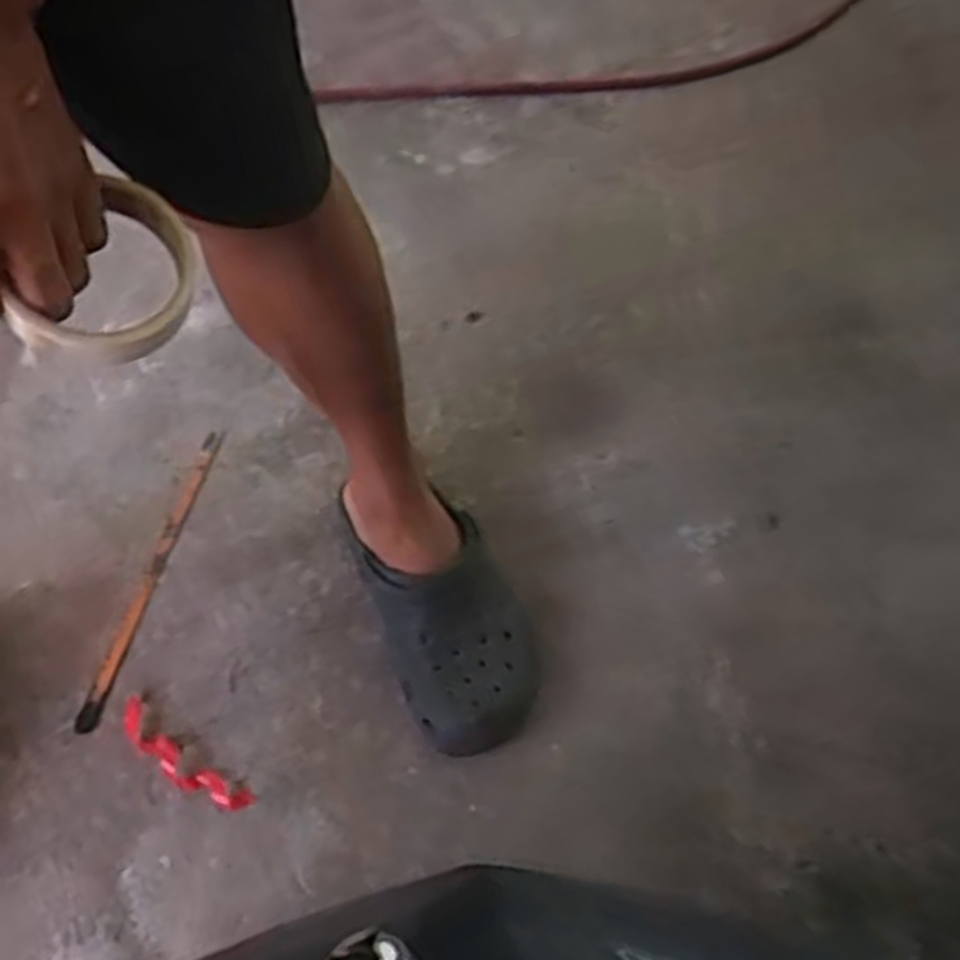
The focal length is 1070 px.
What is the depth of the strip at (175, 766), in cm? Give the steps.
Endpoints: (124, 703), (246, 807)
Actual size: about 12.8 cm
Size in pixels = sqrt((246 - 124)^2 + (807 - 703)^2) = 160 px
Distance from the camera = focal length * actual size / size in pixels = 1070 * 12.8 / 160 = 85.6 cm
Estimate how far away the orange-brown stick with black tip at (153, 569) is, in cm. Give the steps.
Endpoints: (219, 430), (81, 734)
Actual size: about 29.1 cm
Size in pixels = sqrt((219 - 81)^2 + (734 - 430)^2) = 334 px
Distance from the camera = focal length * actual size / size in pixels = 1070 * 29.1 / 334 = 93.2 cm
